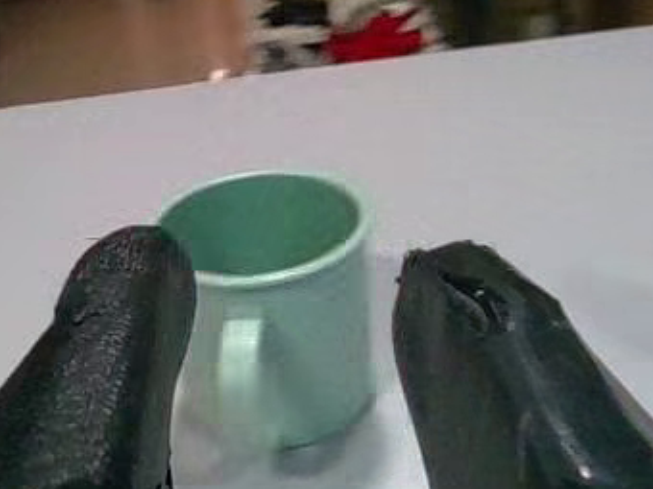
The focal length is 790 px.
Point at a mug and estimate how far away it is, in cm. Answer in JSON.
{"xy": [271, 302], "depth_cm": 27.4}
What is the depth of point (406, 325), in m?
0.10
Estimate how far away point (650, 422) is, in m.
0.07
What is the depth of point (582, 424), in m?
0.06
